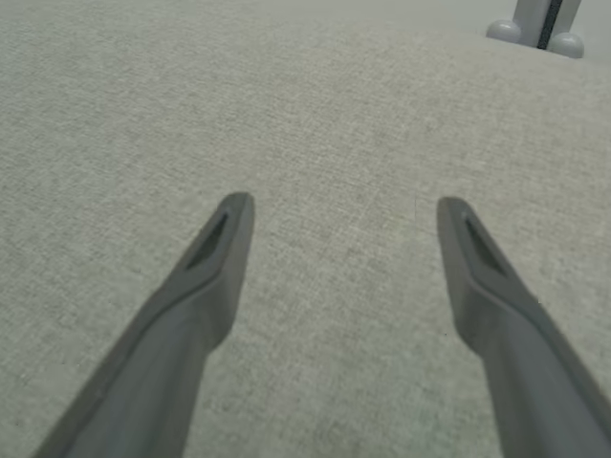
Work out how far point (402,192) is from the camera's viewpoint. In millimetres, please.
about 167 mm
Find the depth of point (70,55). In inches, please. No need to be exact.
about 10 in
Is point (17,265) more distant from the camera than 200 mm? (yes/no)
no
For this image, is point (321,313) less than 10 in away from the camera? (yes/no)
yes
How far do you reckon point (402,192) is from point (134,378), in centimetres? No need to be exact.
about 12 cm
